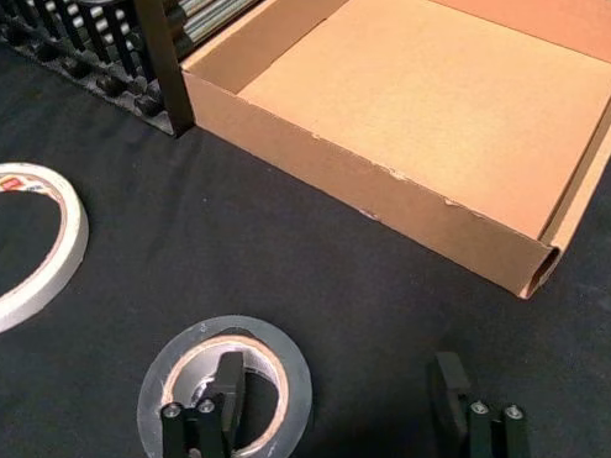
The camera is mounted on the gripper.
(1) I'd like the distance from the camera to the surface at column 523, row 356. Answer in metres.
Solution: 0.193
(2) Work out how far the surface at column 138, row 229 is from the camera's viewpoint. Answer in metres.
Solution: 0.238
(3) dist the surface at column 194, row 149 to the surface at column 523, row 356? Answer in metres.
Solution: 0.192
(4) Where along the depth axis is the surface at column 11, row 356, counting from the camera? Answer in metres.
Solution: 0.202
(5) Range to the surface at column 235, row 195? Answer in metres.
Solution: 0.247
